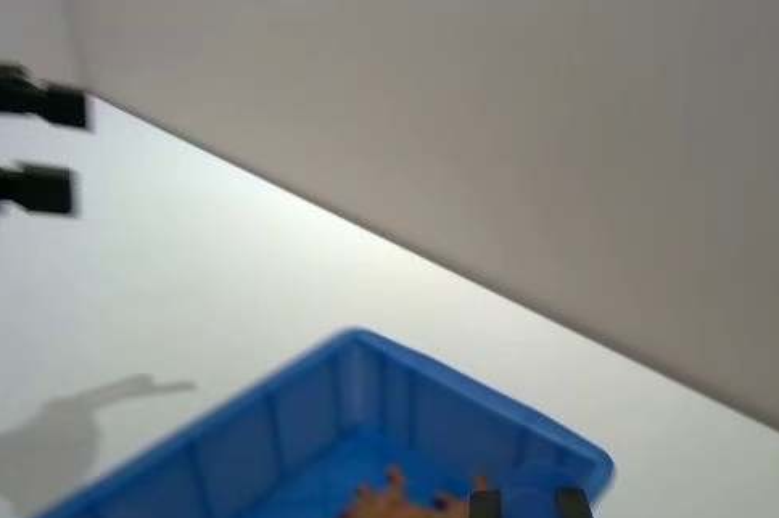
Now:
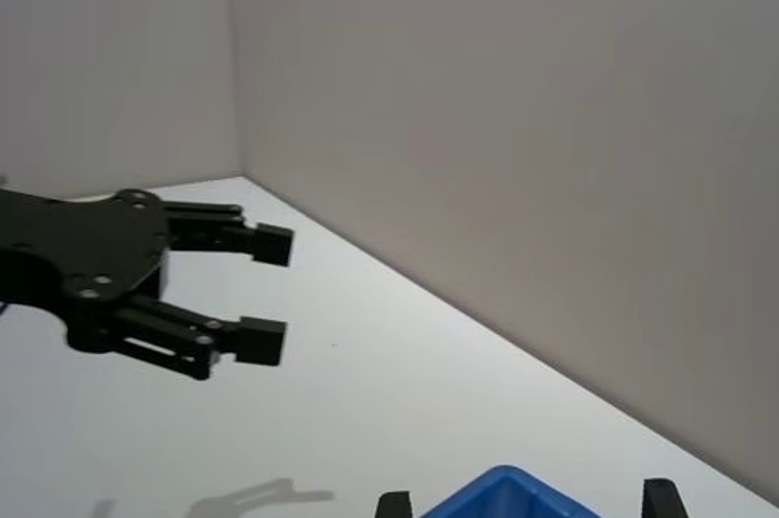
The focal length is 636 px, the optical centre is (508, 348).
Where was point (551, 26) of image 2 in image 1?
out of view
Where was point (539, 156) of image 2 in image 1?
[386, 34]
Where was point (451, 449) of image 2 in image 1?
[319, 334]
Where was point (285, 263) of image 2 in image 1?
[85, 126]
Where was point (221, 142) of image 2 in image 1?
[53, 50]
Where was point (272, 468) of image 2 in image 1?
[130, 365]
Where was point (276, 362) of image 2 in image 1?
[67, 209]
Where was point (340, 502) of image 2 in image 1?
[202, 390]
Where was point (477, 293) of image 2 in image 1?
[344, 189]
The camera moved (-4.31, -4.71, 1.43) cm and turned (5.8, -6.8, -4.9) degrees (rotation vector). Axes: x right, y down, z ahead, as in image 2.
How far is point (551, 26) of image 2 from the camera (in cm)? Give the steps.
Same point in image 1: out of view, so can't triangulate
Depth by eye ≈ 48.4 cm
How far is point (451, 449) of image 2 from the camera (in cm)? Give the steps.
Same point in image 1: (319, 334)
Lens distortion: small
Without the rotation = (319, 334) rotated by (-5.8, 6.8, 4.9) degrees = (398, 385)
Disparity in y = 385 − 449 = -64 px
Pixels from centre = 385 − 348 = 37 px
Depth = (focal length × move down − pixels from centre × move ahead) ÷ disparity = (636 × (-4.71) − 37 × 1.43) ÷ (-64) = (-2995.56 − 52.91) ÷ (-64) = -3048.47 ÷ (-64) = 47.6 cm
